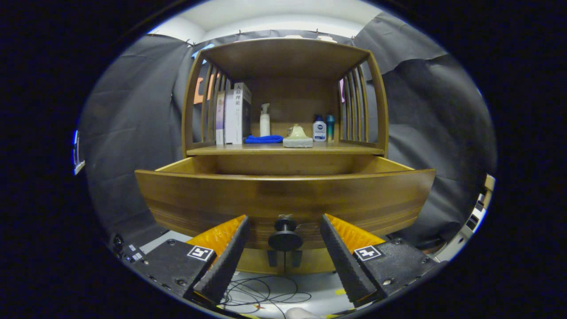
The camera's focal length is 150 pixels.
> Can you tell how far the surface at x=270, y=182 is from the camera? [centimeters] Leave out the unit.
15.3
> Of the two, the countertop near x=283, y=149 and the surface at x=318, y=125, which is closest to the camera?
countertop near x=283, y=149
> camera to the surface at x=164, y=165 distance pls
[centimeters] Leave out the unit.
88.4
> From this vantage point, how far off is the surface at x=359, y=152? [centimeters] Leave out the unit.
32.2
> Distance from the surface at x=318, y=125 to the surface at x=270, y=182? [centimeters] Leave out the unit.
53.6
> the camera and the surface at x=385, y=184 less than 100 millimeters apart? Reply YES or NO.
NO
